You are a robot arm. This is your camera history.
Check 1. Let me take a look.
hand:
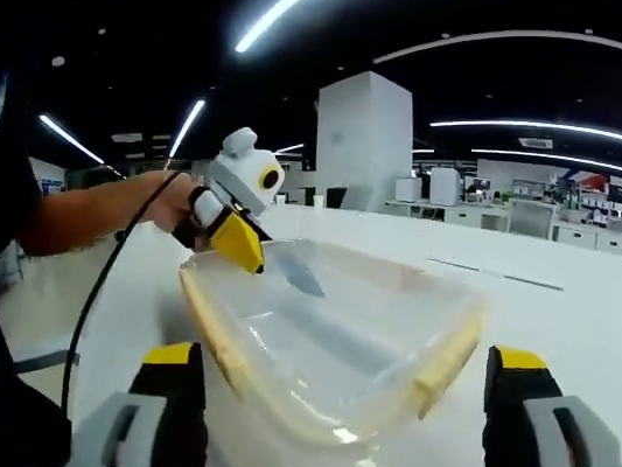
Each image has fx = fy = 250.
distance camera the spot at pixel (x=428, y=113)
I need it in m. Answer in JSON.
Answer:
{"result_m": 4.08}
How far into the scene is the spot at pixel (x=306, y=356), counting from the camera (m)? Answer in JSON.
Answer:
{"result_m": 0.19}
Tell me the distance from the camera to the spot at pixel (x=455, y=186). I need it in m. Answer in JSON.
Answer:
{"result_m": 2.21}
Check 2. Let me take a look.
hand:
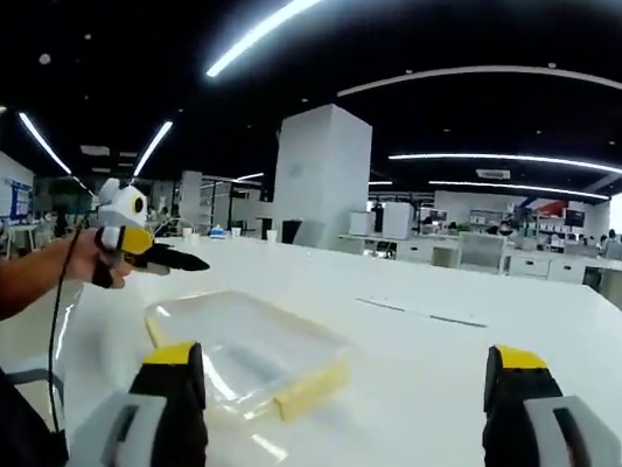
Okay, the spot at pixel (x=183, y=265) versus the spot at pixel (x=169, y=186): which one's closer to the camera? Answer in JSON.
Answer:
{"result": "spot at pixel (x=183, y=265)"}
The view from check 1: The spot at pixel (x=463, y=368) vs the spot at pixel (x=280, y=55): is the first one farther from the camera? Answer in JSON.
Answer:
{"result": false}
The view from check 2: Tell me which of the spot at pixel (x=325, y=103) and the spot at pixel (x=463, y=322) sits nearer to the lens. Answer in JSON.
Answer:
{"result": "spot at pixel (x=463, y=322)"}
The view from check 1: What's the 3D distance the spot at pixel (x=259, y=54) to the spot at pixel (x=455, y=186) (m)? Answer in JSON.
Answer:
{"result_m": 3.01}
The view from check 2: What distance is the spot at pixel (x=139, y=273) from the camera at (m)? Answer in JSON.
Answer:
{"result_m": 0.61}
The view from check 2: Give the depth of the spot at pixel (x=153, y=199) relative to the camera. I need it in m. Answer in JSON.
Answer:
{"result_m": 5.37}
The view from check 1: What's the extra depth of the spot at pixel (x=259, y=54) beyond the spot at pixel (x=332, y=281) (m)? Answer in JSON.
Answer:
{"result_m": 2.44}
